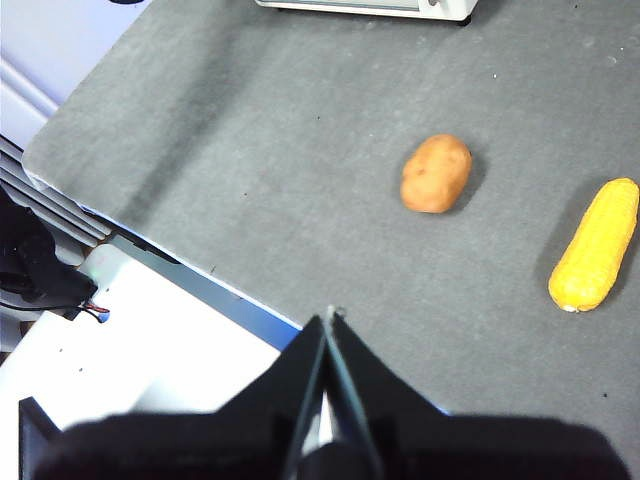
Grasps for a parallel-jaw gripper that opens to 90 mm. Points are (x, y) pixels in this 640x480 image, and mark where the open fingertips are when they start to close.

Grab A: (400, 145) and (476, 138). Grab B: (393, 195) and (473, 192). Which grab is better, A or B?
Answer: B

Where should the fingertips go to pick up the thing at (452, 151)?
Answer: [[395, 194], [479, 163]]

